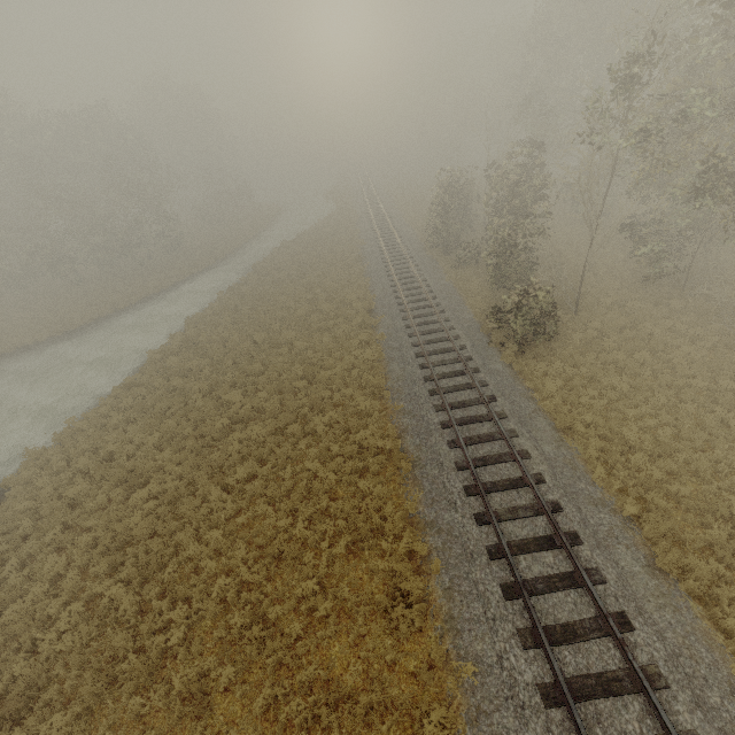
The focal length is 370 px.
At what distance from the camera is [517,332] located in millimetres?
17266

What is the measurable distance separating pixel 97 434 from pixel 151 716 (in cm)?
1243

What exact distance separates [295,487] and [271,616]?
4.30 metres

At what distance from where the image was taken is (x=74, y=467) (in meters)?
15.9

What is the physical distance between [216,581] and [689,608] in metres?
11.9

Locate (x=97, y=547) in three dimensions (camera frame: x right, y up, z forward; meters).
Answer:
(-9.19, -6.11, 12.48)

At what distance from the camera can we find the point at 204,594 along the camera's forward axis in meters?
10.5

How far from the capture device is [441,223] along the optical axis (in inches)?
1109

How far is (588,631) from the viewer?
8180mm

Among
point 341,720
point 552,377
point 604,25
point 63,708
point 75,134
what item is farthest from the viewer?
point 75,134

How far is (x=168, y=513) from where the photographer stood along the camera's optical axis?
13445 mm

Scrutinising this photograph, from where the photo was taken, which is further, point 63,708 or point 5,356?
point 5,356

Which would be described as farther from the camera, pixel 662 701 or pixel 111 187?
pixel 111 187

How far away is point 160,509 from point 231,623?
5.46m

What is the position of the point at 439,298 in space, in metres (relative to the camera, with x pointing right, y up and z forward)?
(4.46, 4.31, 22.81)

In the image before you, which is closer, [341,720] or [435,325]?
[341,720]

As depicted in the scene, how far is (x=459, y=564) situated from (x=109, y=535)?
37.6ft

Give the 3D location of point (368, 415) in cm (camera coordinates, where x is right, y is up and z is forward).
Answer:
(3, -209, 1609)

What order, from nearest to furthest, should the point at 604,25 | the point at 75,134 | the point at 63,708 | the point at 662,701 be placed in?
the point at 662,701 → the point at 63,708 → the point at 604,25 → the point at 75,134

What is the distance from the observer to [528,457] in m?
12.2

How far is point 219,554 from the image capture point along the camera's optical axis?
11852 mm
